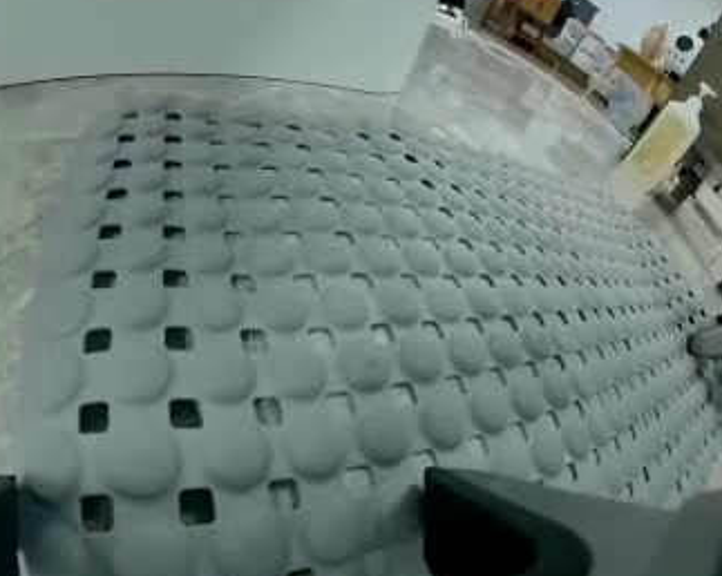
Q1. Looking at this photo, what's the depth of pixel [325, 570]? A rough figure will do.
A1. The depth is 0.09 meters.

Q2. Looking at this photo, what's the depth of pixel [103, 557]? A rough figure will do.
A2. The depth is 0.06 meters.

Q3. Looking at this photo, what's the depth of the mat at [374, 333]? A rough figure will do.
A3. The depth is 0.15 meters.

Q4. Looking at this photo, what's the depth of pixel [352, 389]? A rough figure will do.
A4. The depth is 0.13 meters.

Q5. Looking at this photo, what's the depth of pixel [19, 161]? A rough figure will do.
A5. The depth is 0.12 meters.

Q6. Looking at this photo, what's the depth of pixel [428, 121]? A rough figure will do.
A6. The depth is 0.35 meters.

